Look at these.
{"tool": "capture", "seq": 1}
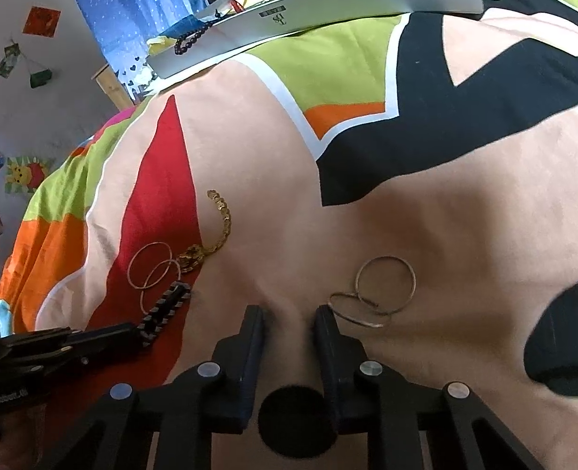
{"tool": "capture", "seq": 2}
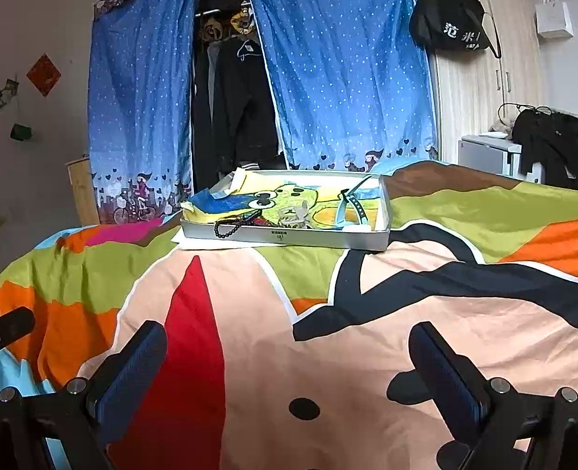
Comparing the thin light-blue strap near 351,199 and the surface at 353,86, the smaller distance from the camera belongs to the thin light-blue strap near 351,199.
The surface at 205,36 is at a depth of 41 inches.
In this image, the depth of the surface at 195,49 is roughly 41 inches.
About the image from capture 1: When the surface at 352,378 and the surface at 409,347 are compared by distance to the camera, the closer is the surface at 352,378.
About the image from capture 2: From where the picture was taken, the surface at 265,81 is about 45 inches away.
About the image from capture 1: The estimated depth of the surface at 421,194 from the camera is 5 inches.
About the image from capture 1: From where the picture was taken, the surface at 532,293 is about 3 inches away.
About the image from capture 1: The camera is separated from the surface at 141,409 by 2 inches.
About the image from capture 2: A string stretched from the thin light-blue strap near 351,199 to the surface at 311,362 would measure 14 inches.
